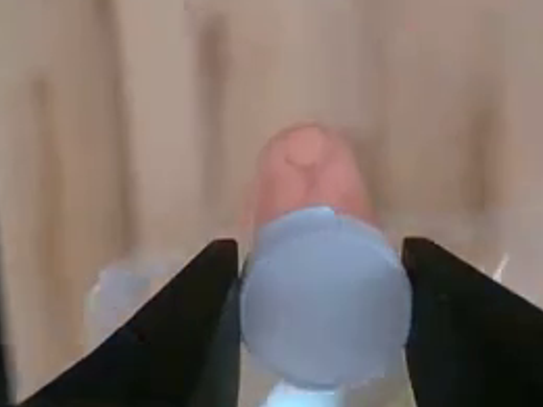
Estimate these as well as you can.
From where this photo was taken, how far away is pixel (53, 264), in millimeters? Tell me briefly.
The z-distance from the camera to pixel (53, 264) is 369 mm.
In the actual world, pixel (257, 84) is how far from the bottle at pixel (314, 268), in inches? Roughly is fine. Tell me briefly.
The distance from pixel (257, 84) to the bottle at pixel (314, 268) is 9 in.
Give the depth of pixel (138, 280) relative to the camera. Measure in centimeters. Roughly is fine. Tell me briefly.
The camera is separated from pixel (138, 280) by 35 cm.
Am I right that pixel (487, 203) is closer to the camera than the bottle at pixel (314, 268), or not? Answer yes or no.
No.
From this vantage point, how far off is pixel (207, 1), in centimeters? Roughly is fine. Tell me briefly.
The camera sees pixel (207, 1) at a depth of 32 cm.
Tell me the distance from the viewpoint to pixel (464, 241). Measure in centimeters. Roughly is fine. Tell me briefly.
The range from the camera to pixel (464, 241) is 30 cm.
